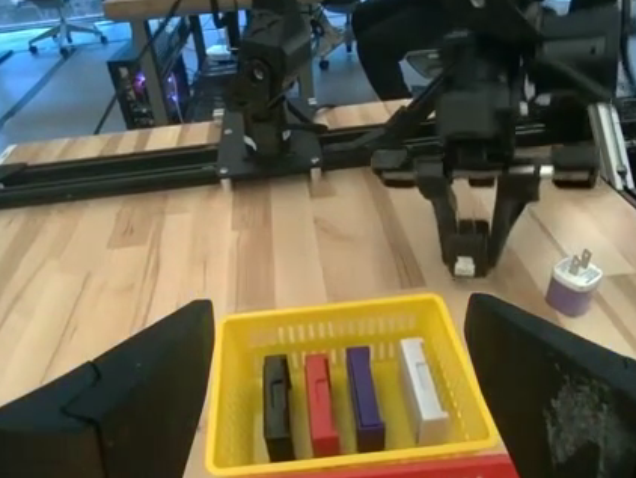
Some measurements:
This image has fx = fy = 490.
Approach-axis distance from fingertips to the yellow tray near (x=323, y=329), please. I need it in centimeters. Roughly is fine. 20 cm
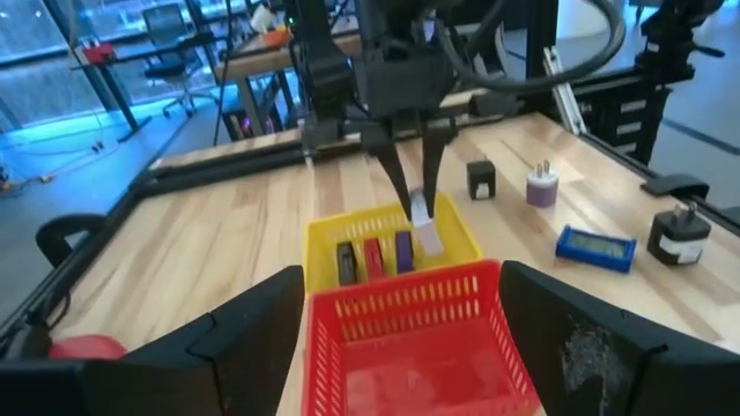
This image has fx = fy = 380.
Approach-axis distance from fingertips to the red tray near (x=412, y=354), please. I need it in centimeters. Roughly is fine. 15 cm
